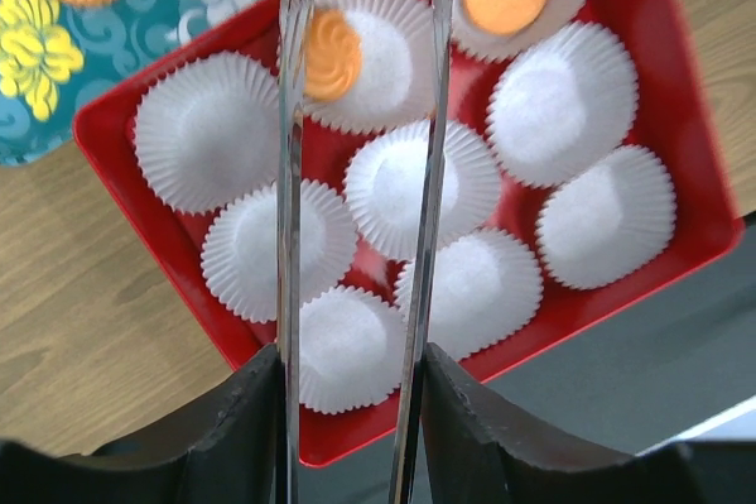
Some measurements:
Q: Does the orange cookie at pixel x=496, y=10 lie on the left-hand or right-hand side of the gripper?
A: right
Q: Robot, is the red box at pixel x=673, y=124 under 90 millimetres from your finger tips? (yes/no)
A: no
Q: how far the teal tray at pixel x=30, y=58 from gripper fingers
Give it in millimeters.
A: 227 millimetres
